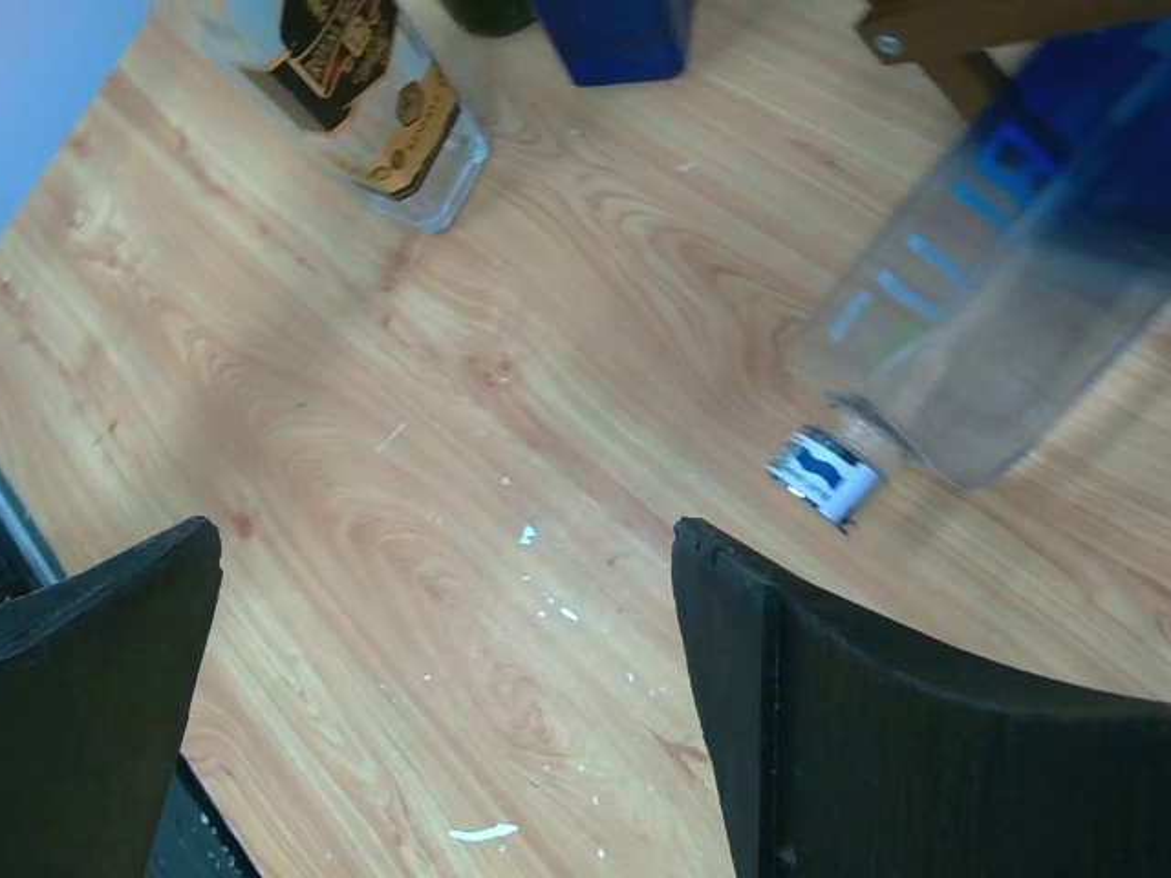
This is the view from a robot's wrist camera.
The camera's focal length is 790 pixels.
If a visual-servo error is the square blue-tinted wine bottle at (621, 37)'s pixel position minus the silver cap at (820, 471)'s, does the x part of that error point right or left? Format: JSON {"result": "left"}
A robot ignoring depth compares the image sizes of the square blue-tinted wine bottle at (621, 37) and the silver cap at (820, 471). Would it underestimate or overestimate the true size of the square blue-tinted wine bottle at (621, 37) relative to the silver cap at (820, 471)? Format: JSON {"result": "underestimate"}
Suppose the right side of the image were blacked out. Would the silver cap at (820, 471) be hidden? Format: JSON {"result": "yes"}
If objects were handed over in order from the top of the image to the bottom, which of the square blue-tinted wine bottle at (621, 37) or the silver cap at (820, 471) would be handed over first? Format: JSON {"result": "the square blue-tinted wine bottle"}
